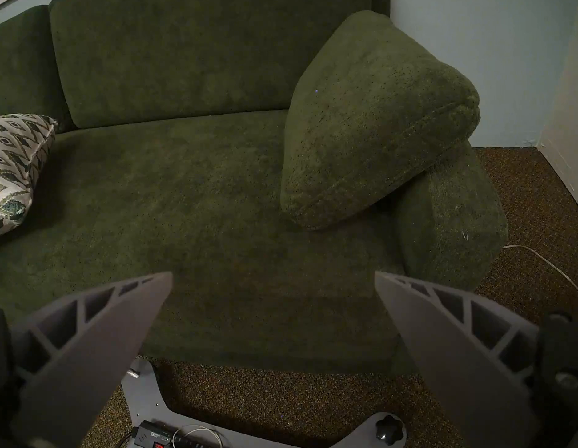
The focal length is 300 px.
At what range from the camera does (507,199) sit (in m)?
1.152

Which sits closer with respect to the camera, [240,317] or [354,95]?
[354,95]

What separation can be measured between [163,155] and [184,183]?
15.6 cm

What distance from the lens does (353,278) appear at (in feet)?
1.448

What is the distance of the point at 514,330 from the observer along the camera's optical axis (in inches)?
2.63

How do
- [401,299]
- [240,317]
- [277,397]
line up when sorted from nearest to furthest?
[401,299], [240,317], [277,397]

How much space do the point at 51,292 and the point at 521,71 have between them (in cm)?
173.8

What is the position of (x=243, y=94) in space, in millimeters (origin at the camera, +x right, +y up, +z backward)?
(-125, 356, -794)

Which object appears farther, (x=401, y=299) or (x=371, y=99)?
(x=371, y=99)

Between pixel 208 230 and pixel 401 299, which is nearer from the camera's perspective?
pixel 401 299

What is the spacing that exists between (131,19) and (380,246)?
887 mm

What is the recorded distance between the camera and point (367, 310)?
17.48 inches

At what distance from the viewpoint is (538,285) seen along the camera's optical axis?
900 mm

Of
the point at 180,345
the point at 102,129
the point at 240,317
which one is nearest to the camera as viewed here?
the point at 240,317

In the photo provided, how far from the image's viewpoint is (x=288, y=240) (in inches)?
19.04

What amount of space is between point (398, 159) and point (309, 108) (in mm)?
189

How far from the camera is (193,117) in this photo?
83.8 centimetres

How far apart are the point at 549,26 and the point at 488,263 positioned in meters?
1.251

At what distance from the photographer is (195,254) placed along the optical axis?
497mm

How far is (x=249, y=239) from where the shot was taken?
0.497m

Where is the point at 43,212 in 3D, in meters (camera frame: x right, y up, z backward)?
(-0.566, 0.018, -0.613)

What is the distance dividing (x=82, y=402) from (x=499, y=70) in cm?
154.4

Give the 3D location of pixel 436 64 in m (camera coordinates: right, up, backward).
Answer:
(0.173, 0.182, -0.319)
